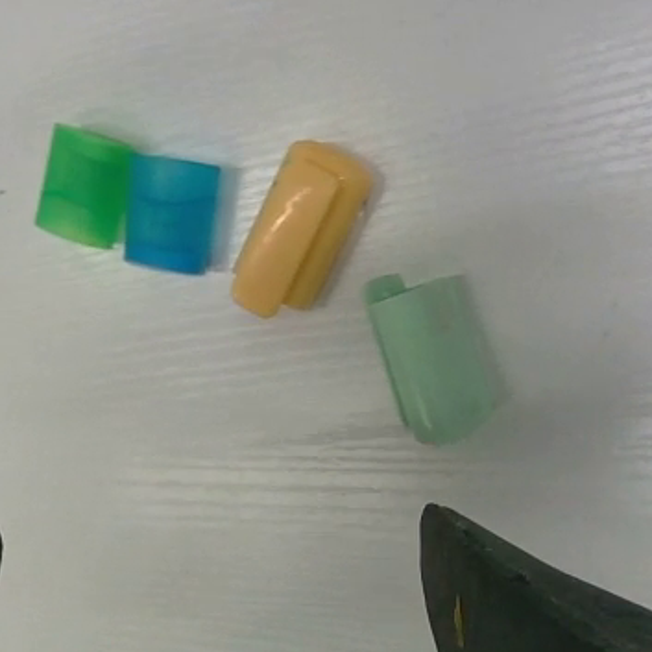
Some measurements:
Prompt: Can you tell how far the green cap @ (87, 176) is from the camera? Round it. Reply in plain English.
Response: It's about 0.21 m away.

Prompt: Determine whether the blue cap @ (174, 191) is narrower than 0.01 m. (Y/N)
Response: N

